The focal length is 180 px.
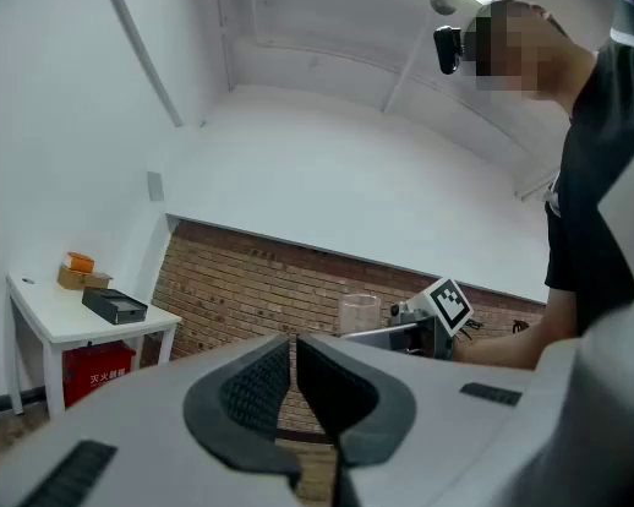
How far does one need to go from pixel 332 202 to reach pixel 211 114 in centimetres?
142.7

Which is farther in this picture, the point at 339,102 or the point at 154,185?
the point at 339,102

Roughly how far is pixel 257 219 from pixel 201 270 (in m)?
0.556

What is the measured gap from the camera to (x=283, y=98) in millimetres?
1454

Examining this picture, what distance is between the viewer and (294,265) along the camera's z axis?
4.214 feet

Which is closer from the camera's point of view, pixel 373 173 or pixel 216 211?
pixel 216 211

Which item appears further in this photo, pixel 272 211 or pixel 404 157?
pixel 404 157

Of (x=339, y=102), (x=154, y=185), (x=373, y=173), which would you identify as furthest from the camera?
(x=339, y=102)

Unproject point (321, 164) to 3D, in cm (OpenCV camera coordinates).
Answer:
(4.2, -67.9, 133.2)

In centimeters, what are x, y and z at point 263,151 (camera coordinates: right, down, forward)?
(-40.2, -80.0, 128.4)

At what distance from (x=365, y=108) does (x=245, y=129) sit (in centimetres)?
121.4

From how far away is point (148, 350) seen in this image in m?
0.982

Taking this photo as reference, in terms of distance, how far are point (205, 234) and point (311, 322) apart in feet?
3.314

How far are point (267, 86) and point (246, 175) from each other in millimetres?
1204

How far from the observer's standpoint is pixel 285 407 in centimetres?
103.7

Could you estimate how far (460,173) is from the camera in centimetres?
161.7

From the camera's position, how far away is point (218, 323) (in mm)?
1116

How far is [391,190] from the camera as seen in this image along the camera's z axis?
1385 mm

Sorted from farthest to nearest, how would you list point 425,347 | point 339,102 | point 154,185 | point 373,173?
point 339,102 → point 373,173 → point 154,185 → point 425,347

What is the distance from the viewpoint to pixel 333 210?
4.160ft

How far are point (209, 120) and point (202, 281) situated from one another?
4.678ft

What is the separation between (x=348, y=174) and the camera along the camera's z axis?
1.350 meters

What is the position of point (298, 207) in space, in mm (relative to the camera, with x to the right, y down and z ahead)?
(-127, -314, 1231)
